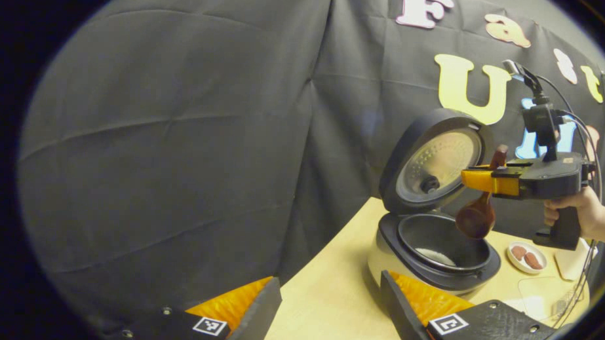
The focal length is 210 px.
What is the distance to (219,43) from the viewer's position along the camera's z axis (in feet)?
1.900

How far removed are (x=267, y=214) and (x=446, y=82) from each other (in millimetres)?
1053

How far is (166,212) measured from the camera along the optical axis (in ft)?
1.931

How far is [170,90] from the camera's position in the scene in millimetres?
522

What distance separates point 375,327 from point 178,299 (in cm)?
80.1

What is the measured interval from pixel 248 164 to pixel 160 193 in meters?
0.365

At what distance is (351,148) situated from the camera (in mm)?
969

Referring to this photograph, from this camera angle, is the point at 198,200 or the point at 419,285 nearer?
the point at 419,285

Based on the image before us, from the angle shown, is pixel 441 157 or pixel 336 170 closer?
pixel 441 157

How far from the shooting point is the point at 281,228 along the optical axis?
99.6 cm

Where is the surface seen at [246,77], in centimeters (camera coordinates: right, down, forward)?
(-22.3, -39.5, 70.5)

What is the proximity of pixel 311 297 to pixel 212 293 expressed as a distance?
2.184ft

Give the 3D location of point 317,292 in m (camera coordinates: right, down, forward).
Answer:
(0.023, 0.292, 0.371)

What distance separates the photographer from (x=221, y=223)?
755 millimetres

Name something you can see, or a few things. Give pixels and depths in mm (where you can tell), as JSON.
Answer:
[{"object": "open rice cooker", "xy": [434, 251], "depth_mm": 420}, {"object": "wooden spoon", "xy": [478, 212]}, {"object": "bench", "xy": [329, 330], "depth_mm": 271}, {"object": "small white dish", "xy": [526, 258]}]

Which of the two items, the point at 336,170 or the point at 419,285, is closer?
the point at 419,285

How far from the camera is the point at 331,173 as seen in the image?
1.041 m

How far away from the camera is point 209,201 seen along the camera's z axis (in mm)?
707
